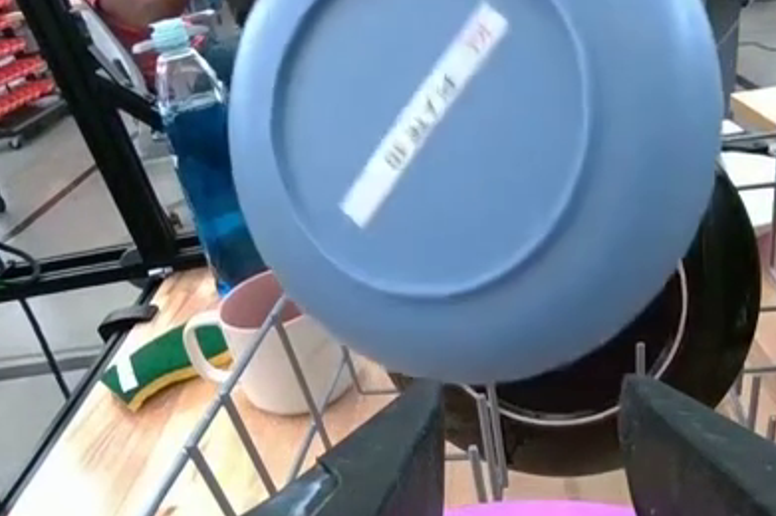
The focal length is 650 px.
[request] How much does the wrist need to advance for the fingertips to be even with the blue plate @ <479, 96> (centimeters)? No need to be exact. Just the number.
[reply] 12
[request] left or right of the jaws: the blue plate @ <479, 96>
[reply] left
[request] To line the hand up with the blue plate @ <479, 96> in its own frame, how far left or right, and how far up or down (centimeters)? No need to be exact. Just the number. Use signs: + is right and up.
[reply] [-1, 5]
